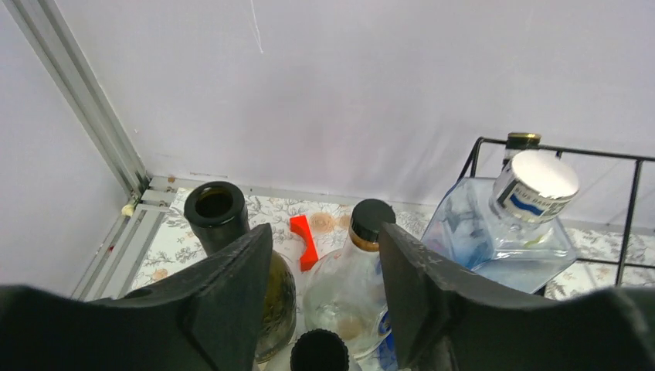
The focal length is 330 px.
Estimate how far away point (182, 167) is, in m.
0.546
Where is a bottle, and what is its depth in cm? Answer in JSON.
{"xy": [344, 301], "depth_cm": 26.2}
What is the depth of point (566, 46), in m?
0.339
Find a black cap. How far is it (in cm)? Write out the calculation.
Pixel: (371, 212)
Edges: (356, 233), (385, 203)
Apparent size = sqrt((385 - 356)^2 + (233 - 203)^2) = 42 px
Physical size: about 2.7 cm
Depth = focal length * physical size / apparent size = 330 * 2.7 / 42 = 21.2 cm
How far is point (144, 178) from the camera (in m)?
0.559
